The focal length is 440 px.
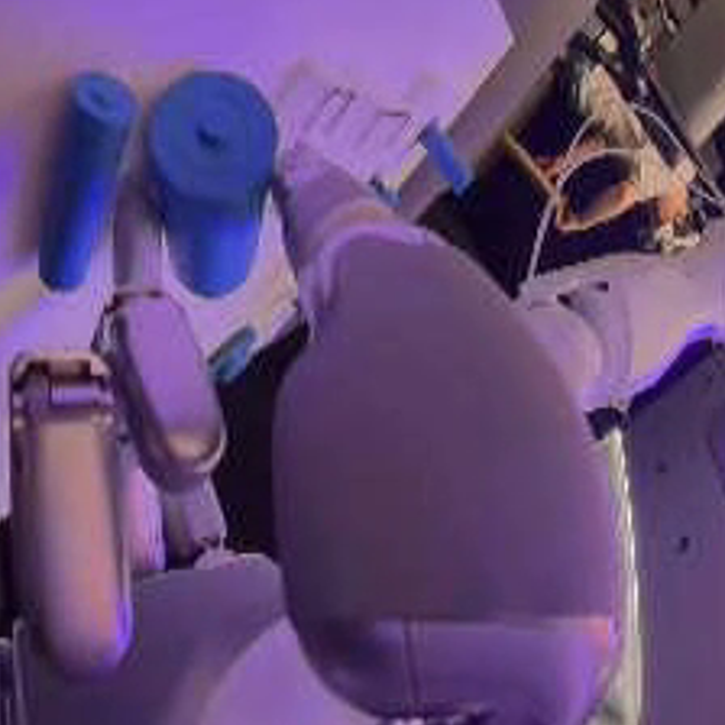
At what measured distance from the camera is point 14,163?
0.228ft

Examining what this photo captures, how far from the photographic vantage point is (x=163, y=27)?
78mm

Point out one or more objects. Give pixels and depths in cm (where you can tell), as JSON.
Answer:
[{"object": "thinner peg", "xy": [85, 176], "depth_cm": 7.6}, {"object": "thick cylinder", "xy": [208, 176]}]

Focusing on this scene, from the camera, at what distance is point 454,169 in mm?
276

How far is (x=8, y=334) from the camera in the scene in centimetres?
10.8

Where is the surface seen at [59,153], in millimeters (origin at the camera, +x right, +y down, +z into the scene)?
(-65, -37, 75)

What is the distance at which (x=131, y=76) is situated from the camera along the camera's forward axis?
8.0 centimetres

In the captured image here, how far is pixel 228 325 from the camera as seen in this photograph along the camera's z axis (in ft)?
1.012

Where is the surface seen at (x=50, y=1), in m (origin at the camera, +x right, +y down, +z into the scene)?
(-0.052, -0.052, 0.052)

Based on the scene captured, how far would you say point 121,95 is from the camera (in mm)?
73

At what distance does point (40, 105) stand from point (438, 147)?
252mm

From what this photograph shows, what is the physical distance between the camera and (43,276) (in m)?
0.094

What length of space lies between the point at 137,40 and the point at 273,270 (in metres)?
0.210

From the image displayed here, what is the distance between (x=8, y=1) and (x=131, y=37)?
0.030m
